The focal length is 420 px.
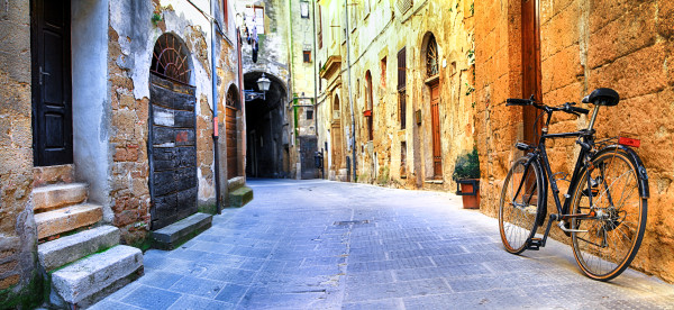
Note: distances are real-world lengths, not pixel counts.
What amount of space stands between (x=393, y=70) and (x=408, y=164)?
9.23 feet

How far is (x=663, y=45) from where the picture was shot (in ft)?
8.07

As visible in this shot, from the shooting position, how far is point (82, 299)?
2.78m

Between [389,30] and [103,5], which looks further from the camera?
[389,30]

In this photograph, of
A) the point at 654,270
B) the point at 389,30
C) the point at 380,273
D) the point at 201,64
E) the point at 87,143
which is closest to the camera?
the point at 654,270

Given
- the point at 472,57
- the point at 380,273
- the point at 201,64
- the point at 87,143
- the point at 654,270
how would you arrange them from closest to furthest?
1. the point at 654,270
2. the point at 380,273
3. the point at 87,143
4. the point at 201,64
5. the point at 472,57

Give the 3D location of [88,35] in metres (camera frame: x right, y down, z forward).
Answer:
(-2.31, -1.11, 3.92)

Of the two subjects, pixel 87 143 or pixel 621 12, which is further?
pixel 87 143

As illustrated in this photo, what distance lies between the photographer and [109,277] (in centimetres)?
305

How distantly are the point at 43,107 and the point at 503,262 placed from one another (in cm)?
401

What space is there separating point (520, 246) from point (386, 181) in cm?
899

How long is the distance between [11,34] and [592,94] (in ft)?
12.1

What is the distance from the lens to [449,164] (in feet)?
28.1

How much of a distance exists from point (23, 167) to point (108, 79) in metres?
1.34

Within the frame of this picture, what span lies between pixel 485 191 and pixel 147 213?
13.1 feet

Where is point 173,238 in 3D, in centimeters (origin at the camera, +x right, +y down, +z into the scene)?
(-172, 88, 445)

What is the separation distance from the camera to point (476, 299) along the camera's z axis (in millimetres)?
2447

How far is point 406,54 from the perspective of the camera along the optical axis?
10.8 metres

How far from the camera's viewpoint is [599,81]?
304 centimetres

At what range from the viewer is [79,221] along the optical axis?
3.52 metres

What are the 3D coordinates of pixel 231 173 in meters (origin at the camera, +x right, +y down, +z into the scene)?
(-2.34, 0.41, 9.41)

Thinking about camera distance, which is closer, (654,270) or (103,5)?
(654,270)

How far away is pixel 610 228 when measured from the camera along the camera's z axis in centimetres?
249
